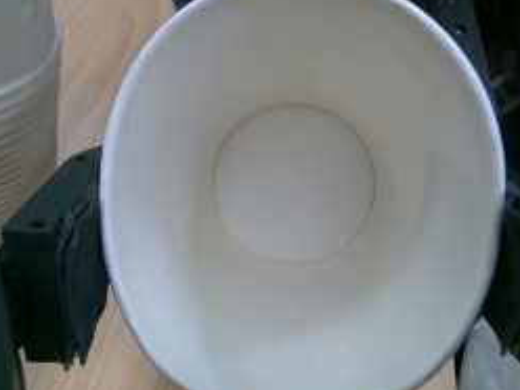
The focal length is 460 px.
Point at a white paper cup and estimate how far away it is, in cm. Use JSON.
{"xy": [302, 164], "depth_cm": 11.6}
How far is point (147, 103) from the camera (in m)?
0.09
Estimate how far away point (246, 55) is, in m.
0.09
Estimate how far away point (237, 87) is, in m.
0.10
